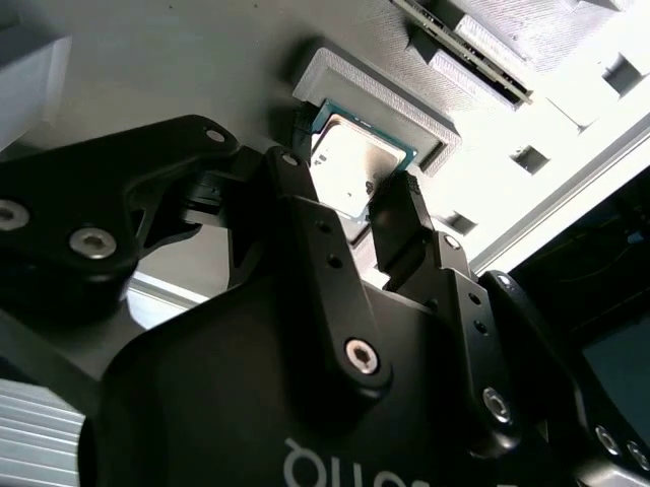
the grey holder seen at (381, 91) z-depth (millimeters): 128
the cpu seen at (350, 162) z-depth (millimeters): 141
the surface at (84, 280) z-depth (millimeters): 63
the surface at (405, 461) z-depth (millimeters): 65
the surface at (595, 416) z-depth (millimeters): 88
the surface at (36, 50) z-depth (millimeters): 117
